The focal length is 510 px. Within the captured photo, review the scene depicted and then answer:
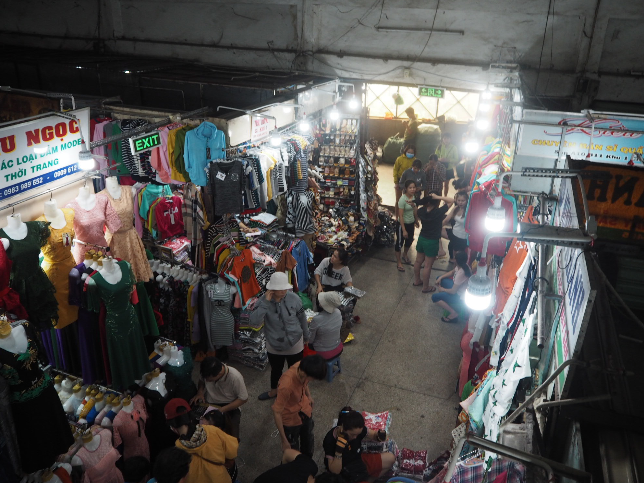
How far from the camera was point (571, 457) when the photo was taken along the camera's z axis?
2.34 metres

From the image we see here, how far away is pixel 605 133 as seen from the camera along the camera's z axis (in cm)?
567

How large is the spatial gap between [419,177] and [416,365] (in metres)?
4.14

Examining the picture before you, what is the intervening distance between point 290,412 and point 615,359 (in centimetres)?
288

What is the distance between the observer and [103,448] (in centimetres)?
379

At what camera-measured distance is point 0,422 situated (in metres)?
3.31

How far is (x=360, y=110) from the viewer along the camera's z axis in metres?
10.1

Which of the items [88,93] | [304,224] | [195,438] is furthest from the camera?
[88,93]

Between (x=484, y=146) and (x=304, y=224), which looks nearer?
(x=304, y=224)

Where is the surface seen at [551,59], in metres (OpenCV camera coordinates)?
(4.34, -3.46, 9.56)

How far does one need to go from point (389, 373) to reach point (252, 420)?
1.78 metres

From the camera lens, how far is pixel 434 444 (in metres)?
5.17

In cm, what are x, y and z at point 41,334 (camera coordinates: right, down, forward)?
(-279, 93, 504)

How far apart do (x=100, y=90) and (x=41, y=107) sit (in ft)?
13.8

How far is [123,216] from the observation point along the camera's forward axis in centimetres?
529

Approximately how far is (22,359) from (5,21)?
13431 mm

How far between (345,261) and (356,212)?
3.30 meters

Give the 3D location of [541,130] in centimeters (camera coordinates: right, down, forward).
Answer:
(257, -130, 589)

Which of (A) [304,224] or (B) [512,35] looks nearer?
(A) [304,224]

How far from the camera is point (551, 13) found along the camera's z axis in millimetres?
9223

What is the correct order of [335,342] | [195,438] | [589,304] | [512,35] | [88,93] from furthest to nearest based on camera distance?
[88,93] > [512,35] > [335,342] > [195,438] > [589,304]

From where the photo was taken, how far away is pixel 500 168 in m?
6.50

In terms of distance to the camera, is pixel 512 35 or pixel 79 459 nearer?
pixel 79 459
